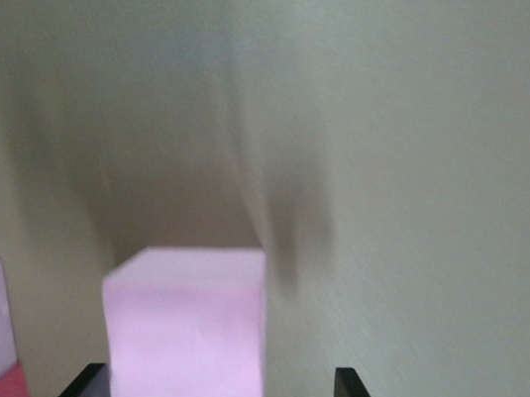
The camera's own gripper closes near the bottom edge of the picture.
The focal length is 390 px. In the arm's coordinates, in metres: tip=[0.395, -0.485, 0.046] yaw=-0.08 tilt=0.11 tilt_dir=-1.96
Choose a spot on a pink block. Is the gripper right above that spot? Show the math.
Pink block: pixel (185, 309)
Going straight down, the gripper lands at: (222, 386)
Error right in the picture ≈ -0.012 m
Error up in the picture ≈ 0.039 m
Picture right, in the arm's axes = (cos(yaw), sin(yaw)) = (cos(-0.08), sin(-0.08)) = (0.997, -0.080)
Picture up, in the arm's axes = (-sin(yaw), cos(yaw)) = (0.080, 0.997)
Move = error right × picture right + error up × picture up = -0.012 × (0.997, -0.080) + 0.039 × (0.080, 0.997) = (-0.009, 0.040) m
Goal = tip + move = (0.395, -0.485) + (-0.009, 0.040) = (0.386, -0.445) m
Distance to move = √((-0.009)² + 0.040²) = 0.041 m
Lined up (within 0.02 m)? 0.041 ≥ 0.02, so no
